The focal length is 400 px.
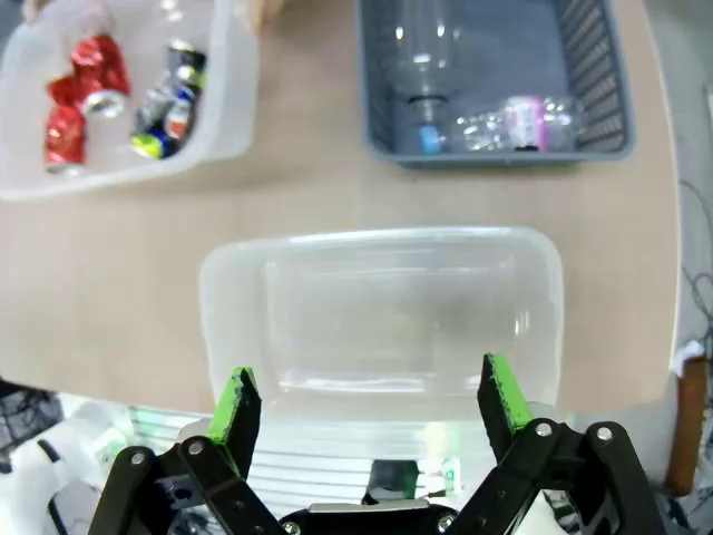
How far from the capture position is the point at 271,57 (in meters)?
0.425

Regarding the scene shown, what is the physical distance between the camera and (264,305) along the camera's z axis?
0.466 metres

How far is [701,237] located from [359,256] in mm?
1311

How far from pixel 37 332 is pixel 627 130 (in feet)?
2.888

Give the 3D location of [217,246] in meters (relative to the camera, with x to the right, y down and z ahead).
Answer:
(-0.168, -0.035, 0.468)

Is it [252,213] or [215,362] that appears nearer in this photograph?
[215,362]

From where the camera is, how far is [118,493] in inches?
2.92

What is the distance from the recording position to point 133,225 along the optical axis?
487 millimetres

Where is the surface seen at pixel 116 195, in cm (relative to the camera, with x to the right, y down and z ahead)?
(-33.6, -11.2, 48.8)

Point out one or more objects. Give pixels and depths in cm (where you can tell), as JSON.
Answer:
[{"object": "empty translucent tub", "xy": [379, 236]}, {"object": "clear plastic bottle", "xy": [429, 50]}, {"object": "crumpled can", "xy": [168, 112]}, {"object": "crushed bottle", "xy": [515, 122], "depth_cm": 34.2}, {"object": "dark grey lattice basket", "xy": [499, 158]}]

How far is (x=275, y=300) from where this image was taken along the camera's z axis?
1.516 feet

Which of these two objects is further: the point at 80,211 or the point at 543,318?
the point at 80,211

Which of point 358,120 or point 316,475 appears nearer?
point 358,120

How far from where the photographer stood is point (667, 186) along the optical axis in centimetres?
36.3

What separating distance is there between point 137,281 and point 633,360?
0.644 metres

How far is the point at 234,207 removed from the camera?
0.457m

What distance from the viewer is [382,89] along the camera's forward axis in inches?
14.00

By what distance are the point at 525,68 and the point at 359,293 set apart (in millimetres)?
314
